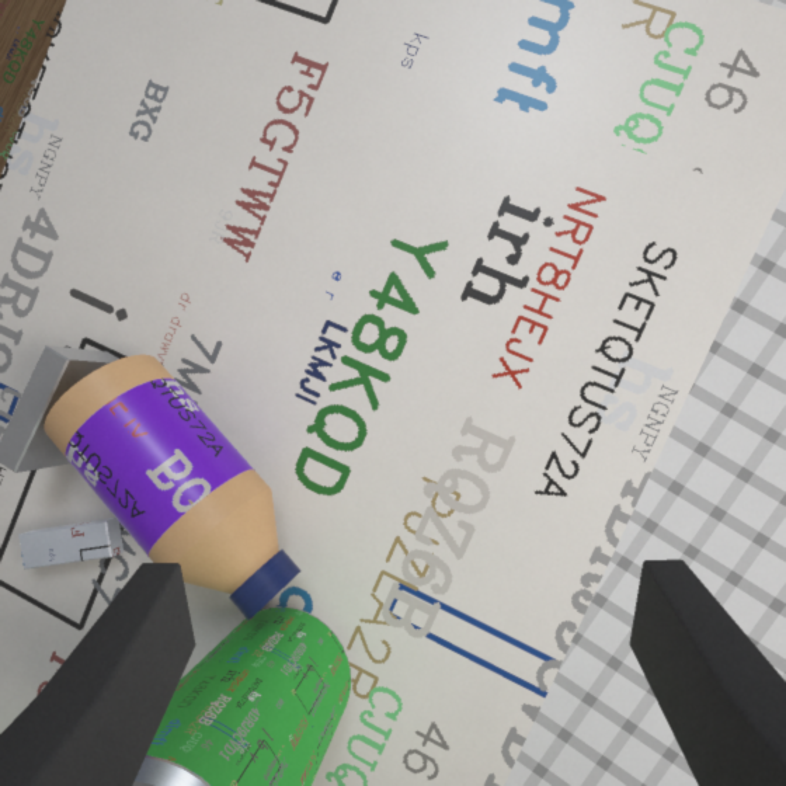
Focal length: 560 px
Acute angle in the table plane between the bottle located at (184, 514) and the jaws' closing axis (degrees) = 47
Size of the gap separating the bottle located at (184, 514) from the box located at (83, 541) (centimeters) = 3
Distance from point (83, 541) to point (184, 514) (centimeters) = 10
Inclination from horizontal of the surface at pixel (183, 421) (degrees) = 66
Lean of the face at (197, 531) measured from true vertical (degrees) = 75
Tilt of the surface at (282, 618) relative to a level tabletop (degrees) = 90
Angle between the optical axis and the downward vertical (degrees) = 9
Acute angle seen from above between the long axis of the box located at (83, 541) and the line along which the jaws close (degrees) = 9
